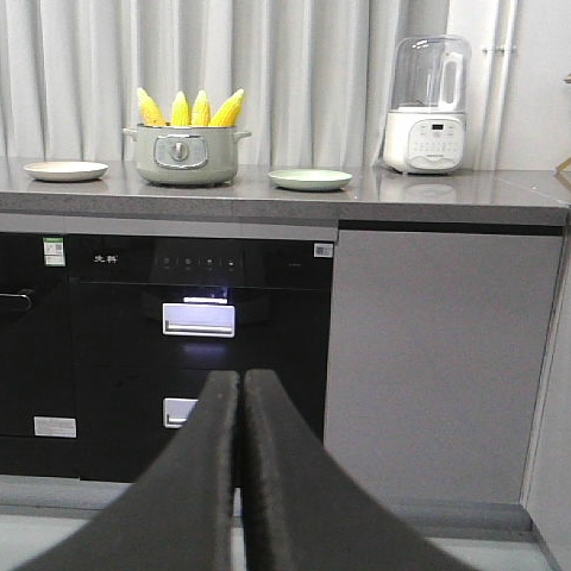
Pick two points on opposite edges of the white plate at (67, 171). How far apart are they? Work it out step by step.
Actual size ≈ 17.8 cm
Endpoints: (26, 171), (105, 171)
Size in pixels = 105 - 26 = 79 px
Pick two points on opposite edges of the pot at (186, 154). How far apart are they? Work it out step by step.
Actual size ≈ 12.5 cm
Endpoints: (185, 185), (187, 128)
Size in pixels = sqrt((187 - 185)^2 + (185 - 128)^2) = 57 px
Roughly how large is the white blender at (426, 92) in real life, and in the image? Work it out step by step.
Actual size ≈ 35.7 cm
Endpoints: (422, 172), (430, 37)
Size in pixels = sqrt((430 - 422)^2 + (172 - 37)^2) = 135 px
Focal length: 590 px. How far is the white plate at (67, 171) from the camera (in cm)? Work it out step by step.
Distance = focal length * actual size / size in pixels = 590 * 17.8 / 79 = 132.9 cm
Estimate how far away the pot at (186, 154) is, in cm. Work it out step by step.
Distance = focal length * actual size / size in pixels = 590 * 12.5 / 57 = 129.4 cm
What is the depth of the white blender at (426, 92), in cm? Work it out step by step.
Distance = focal length * actual size / size in pixels = 590 * 35.7 / 135 = 156.0 cm
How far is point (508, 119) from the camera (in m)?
1.751
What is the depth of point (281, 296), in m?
1.296
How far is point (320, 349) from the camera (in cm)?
132.7
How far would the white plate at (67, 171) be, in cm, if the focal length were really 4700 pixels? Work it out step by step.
Distance = focal length * actual size / size in pixels = 4700 * 17.8 / 79 = 1059.0 cm
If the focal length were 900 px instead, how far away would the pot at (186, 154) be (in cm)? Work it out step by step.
Distance = focal length * actual size / size in pixels = 900 * 12.5 / 57 = 197.4 cm
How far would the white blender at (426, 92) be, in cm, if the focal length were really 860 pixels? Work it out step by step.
Distance = focal length * actual size / size in pixels = 860 * 35.7 / 135 = 227.4 cm
